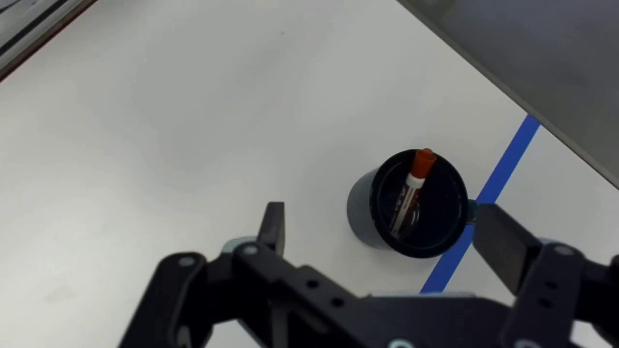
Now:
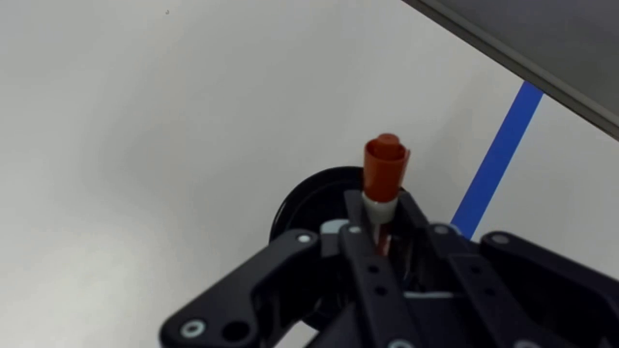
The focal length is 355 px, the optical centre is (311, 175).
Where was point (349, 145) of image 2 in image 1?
[403, 146]
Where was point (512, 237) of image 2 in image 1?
on the gripper
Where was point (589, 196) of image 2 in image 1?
[566, 201]
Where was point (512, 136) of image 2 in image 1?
[516, 152]
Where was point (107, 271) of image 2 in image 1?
[229, 220]
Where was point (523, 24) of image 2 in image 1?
[514, 63]
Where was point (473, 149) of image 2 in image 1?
[489, 158]
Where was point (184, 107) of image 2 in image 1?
[288, 106]
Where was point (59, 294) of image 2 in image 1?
[194, 233]
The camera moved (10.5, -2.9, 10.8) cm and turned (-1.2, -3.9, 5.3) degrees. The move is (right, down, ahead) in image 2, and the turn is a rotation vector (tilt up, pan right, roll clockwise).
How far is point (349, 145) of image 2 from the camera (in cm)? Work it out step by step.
Match in image 1: (403, 146)
Lens distortion: small
Without the rotation = (403, 146) rotated by (1.2, 3.9, -5.3) degrees = (426, 128)
Shift in x = 426 - 349 = 77 px
Pixels from centre = 426 - 311 = 115 px
Depth = (focal length * move right - pixels from centre * move ahead) / shift = (355 * 10.5 - 115 * 10.8) / 77 = (3727.5 - 1242) / 77 = 2485.5 / 77 = 32.3 cm
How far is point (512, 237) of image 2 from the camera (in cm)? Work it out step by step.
Match in image 1: it moves with the camera, so can't triangulate
Depth by eye: about 12.1 cm
